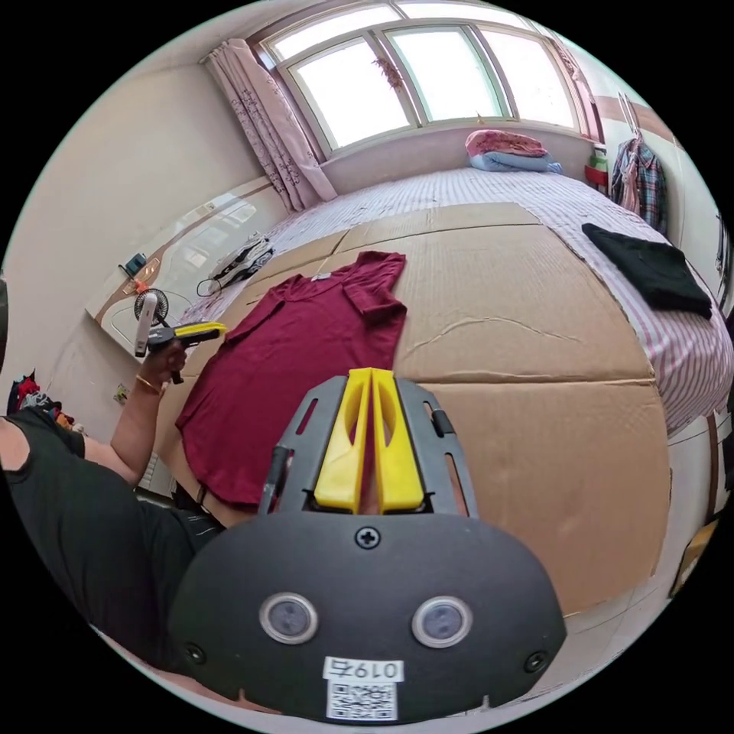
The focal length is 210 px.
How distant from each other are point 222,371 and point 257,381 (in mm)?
233

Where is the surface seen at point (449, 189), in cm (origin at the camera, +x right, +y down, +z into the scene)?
(61.2, -138.0, 121.1)

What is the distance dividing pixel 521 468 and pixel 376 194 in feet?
8.220

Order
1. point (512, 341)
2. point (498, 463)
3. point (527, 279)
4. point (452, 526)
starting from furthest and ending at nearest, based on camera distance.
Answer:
point (527, 279)
point (512, 341)
point (498, 463)
point (452, 526)

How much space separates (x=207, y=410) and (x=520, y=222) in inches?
52.25

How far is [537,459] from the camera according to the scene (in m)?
0.226

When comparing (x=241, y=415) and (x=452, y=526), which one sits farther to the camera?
(x=241, y=415)

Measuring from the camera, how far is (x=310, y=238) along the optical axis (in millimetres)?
1420

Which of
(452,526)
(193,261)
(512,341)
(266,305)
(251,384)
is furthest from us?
(193,261)

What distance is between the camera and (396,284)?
1.892 feet

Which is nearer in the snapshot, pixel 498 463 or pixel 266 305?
pixel 498 463

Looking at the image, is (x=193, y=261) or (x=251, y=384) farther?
(x=193, y=261)

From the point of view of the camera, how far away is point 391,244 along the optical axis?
2.543 ft

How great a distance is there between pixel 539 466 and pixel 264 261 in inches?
78.45

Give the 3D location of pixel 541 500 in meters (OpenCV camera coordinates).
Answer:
(0.227, 0.169, 0.195)

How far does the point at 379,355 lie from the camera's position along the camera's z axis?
42.9cm

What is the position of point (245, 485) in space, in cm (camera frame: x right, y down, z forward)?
(-25.7, 23.7, 36.6)

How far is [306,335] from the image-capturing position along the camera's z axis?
1.857 ft

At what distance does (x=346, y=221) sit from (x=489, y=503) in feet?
5.929

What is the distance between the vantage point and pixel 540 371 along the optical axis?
0.291 metres

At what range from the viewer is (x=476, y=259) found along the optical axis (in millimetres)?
531

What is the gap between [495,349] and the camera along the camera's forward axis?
0.348 meters

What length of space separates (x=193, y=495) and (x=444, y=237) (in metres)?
1.154
